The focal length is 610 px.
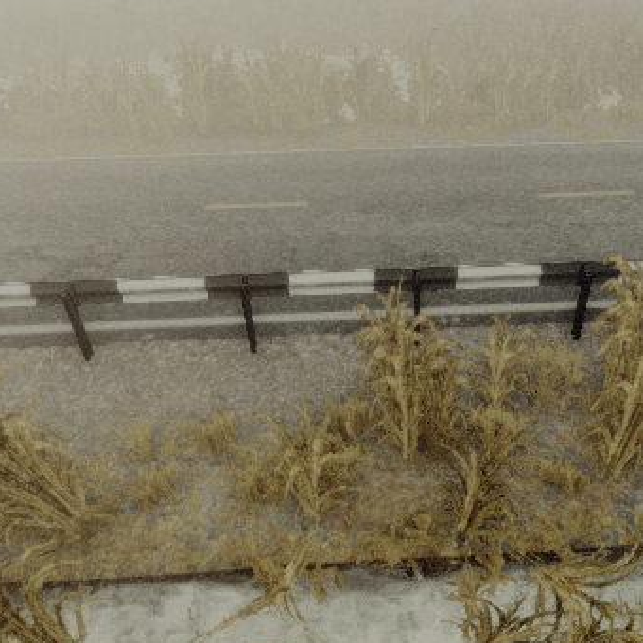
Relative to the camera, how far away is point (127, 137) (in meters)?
16.2

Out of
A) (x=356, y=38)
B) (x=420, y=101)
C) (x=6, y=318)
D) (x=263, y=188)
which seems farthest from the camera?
(x=356, y=38)

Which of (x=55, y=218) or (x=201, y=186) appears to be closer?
(x=55, y=218)

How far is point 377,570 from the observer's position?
5019 mm

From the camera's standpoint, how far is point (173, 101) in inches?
752

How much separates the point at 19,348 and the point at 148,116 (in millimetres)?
10270

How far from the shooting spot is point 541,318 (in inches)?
302

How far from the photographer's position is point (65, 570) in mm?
5246

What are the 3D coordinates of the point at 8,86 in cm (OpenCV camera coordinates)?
(-1139, -849, 2515)

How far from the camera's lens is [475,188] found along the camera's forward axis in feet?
37.0

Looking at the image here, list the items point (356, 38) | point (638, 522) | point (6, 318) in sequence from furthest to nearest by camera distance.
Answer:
point (356, 38), point (6, 318), point (638, 522)

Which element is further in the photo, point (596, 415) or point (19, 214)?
point (19, 214)

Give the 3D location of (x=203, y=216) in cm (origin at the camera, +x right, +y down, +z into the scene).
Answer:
(-193, -170, 1080)

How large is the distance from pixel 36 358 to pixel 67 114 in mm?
11975

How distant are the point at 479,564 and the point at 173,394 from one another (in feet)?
12.7

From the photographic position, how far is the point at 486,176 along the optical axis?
38.7 feet

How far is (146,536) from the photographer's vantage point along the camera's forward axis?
537cm

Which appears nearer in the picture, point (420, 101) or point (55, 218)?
point (55, 218)

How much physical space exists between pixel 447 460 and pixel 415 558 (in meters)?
1.09

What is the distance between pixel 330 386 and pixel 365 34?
992 inches

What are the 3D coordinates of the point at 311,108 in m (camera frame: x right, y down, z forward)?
(-0.16, -5.58, 17.17)

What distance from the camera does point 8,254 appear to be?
32.7 feet

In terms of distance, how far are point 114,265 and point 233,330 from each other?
102 inches
